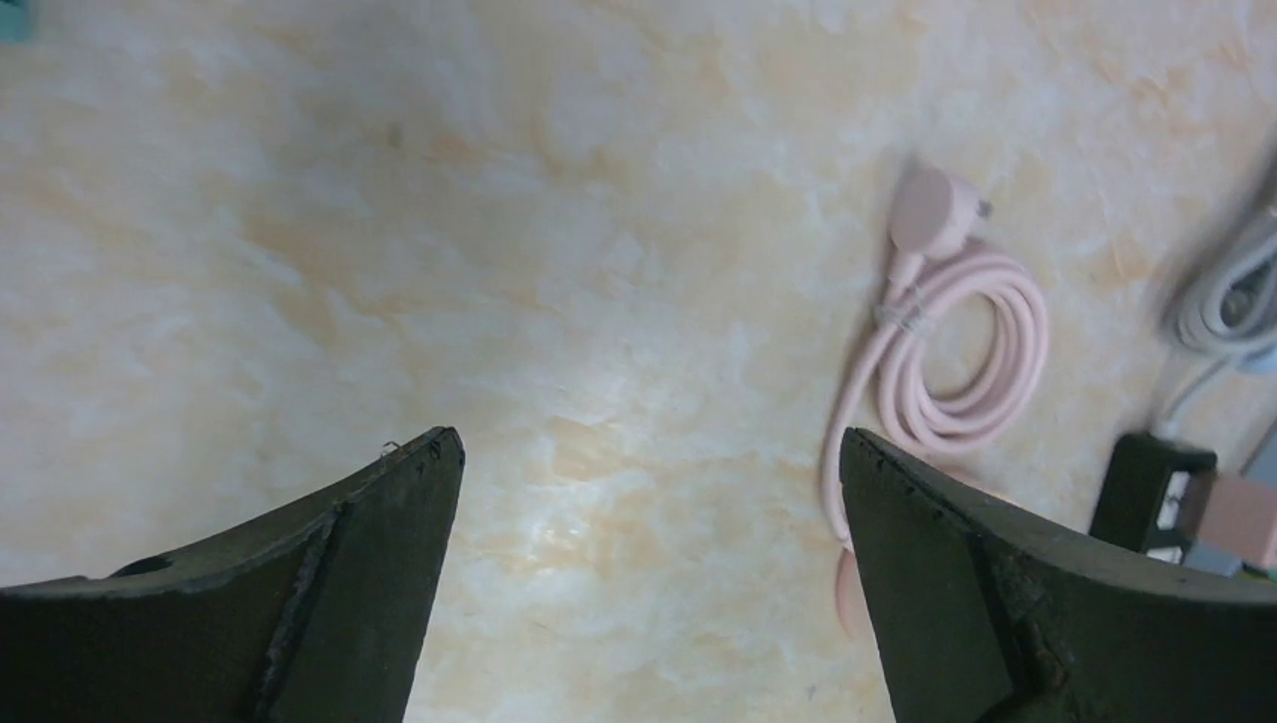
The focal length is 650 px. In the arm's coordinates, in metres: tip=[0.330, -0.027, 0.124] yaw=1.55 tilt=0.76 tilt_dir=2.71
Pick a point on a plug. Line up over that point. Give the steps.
Plug: at (937, 207)
Where the gripper would land: (547, 361)
Gap right in the picture: about 0.158 m
Gap up in the picture: about 0.060 m
Picture right, in the arm's axes = (cos(yaw), sin(yaw)) = (cos(1.55), sin(1.55)) = (0.021, 1.000)
Picture up, in the arm's axes = (-sin(yaw), cos(yaw)) = (-1.000, 0.021)
Move = gap right * picture right + gap up * picture up = 0.158 * (0.021, 1.000) + 0.060 * (-1.000, 0.021) = (-0.057, 0.159) m
New position = tip + move = (0.330, -0.027) + (-0.057, 0.159) = (0.273, 0.132) m
Length of the move = sqrt((-0.057)^2 + 0.159^2) = 0.169 m
Lined up to begin with (within 0.02 m)? 0.169 >= 0.02, so no
